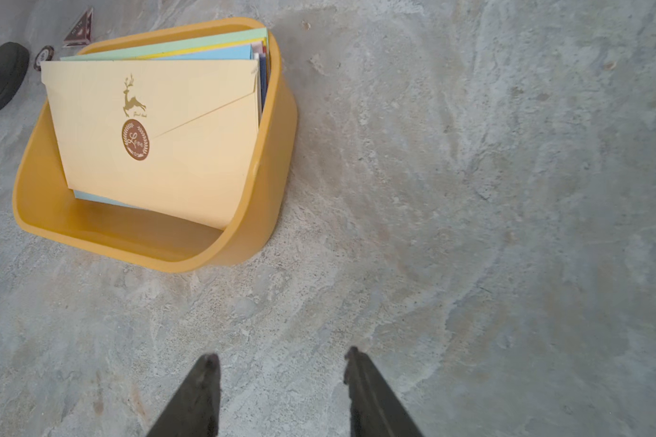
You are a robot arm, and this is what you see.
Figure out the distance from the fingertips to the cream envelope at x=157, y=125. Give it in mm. 192 mm
